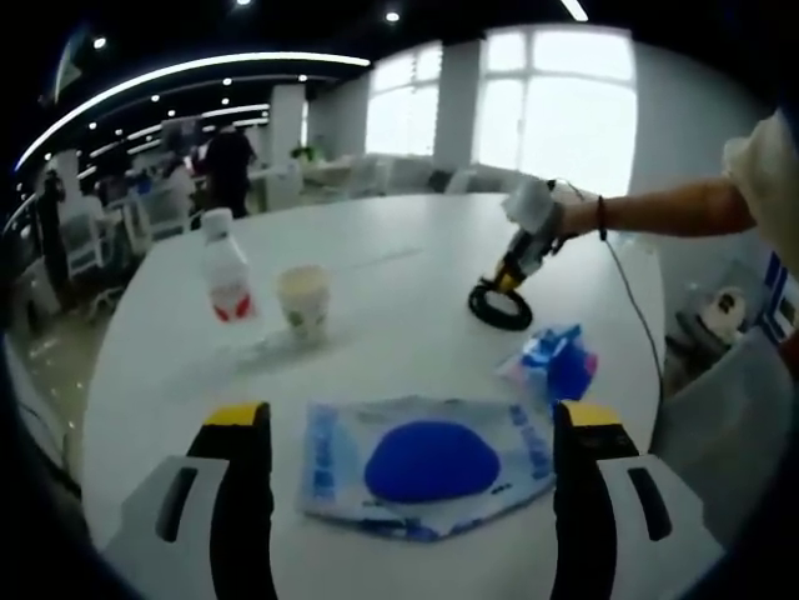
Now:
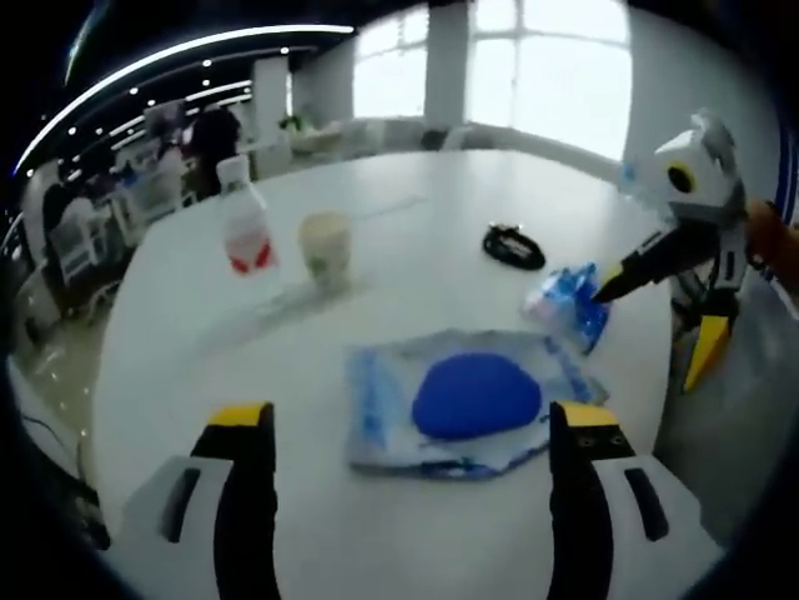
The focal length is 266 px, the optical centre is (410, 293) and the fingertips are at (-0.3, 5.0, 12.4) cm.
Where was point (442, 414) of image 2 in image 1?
[393, 478]
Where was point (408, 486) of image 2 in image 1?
[355, 539]
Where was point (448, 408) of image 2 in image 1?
[401, 473]
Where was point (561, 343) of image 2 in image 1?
[528, 413]
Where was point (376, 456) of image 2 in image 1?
[326, 508]
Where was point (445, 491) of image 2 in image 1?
[389, 547]
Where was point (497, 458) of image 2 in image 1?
[441, 524]
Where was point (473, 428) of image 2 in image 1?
[423, 494]
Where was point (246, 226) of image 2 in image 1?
[228, 277]
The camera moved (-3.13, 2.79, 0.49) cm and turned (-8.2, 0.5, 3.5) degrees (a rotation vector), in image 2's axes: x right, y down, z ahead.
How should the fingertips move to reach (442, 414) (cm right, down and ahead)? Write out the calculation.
In image 1: (393, 478)
Lens distortion: too large to triangulate
Depth by eye ≈ 18.3 cm
Right of the camera ≈ 2.4 cm
Down from the camera ≈ 9.0 cm
From the fingertips = (right, down, depth) - fingertips = (2.4, 9.0, 18.3) - (-0.3, 5.0, 12.4) = (2.7, 4.0, 5.9) cm
Between the fingers? no
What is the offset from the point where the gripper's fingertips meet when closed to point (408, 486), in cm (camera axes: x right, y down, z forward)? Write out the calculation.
In image 1: (355, 539)
Lens distortion: too large to triangulate
Depth by eye ≈ 14.8 cm
Right of the camera ≈ -0.1 cm
Down from the camera ≈ 13.3 cm
From the fingertips = (right, down, depth) - fingertips = (-0.1, 13.3, 14.8) - (-0.3, 5.0, 12.4) = (0.2, 8.3, 2.4) cm
Between the fingers? no
